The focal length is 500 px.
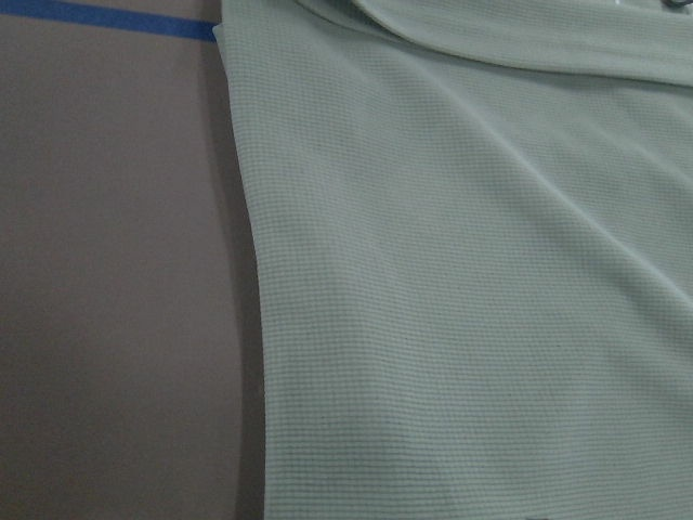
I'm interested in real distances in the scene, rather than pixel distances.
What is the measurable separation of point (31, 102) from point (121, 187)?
1.93 inches

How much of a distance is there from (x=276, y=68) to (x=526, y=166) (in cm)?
12.3

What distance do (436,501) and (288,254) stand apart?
107 millimetres

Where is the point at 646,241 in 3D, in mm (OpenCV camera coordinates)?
(146, -11, 245)

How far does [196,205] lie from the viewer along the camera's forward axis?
0.20 metres

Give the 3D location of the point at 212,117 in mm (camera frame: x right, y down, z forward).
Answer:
(-56, -61, 210)

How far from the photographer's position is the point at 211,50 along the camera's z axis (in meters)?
0.22

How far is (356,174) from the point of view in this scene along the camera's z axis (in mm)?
216

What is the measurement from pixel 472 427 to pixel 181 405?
0.367 ft

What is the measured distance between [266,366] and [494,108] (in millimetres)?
163

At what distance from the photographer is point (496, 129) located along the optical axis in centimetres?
24.1

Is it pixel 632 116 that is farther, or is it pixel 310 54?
pixel 632 116

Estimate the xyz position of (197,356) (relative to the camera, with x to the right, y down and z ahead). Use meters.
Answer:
(-0.055, 0.034, 0.184)

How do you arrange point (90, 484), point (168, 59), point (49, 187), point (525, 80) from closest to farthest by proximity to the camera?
point (90, 484)
point (49, 187)
point (168, 59)
point (525, 80)

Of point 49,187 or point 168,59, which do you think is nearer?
point 49,187

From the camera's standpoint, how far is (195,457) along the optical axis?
0.575ft

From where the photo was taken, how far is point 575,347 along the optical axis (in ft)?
0.72

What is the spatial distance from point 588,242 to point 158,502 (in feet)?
0.69

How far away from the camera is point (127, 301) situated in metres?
0.18

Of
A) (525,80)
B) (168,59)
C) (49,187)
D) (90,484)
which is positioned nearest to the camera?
(90,484)

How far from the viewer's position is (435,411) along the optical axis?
196 millimetres

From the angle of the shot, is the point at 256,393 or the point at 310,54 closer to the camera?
the point at 256,393

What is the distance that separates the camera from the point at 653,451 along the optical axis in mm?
216
